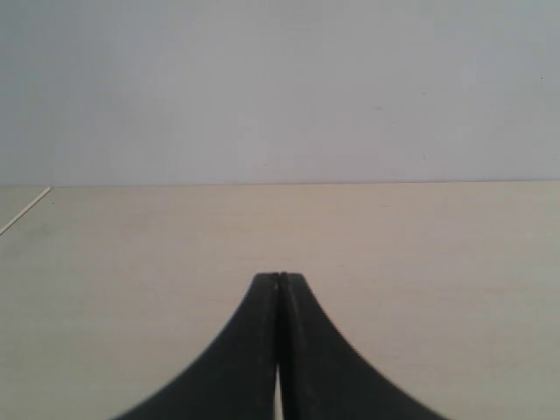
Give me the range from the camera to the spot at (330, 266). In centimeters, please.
49
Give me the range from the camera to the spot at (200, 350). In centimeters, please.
38
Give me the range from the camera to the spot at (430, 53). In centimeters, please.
60
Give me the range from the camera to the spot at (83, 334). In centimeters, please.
41
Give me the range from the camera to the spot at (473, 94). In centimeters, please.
62
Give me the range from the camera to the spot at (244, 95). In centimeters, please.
63
